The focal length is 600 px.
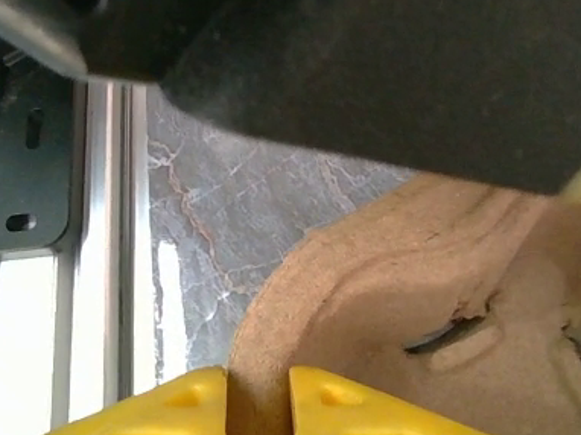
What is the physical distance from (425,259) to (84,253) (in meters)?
0.14

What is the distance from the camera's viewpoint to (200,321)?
19.2 centimetres

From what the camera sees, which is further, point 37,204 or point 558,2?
point 37,204

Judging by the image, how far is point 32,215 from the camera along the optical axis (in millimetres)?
201

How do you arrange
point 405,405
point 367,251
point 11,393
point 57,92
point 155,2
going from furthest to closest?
point 57,92
point 11,393
point 367,251
point 405,405
point 155,2

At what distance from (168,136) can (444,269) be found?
0.13m

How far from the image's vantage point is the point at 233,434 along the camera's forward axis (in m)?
0.08

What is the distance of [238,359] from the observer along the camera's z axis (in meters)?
0.09

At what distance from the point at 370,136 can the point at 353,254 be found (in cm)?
5.8

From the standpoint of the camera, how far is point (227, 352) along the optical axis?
0.19 metres

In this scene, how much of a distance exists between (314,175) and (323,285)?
0.356ft

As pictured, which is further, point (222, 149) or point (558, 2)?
point (222, 149)

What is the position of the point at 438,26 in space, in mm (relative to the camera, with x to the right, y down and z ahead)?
(10, -13, 41)

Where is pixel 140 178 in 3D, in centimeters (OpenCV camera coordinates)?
(-5.3, -1.4, 20.8)

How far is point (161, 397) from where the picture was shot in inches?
3.15

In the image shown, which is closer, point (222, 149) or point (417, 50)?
point (417, 50)

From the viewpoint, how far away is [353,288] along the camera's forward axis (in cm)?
10.1

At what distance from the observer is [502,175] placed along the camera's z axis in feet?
0.16

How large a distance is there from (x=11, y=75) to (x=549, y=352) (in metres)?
0.20

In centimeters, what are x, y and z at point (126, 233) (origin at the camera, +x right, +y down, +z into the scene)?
(-5.7, 0.5, 20.4)

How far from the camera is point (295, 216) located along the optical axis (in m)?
0.20

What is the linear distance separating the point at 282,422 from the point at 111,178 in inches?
5.60

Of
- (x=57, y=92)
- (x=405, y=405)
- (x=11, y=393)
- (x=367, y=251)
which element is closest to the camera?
(x=405, y=405)
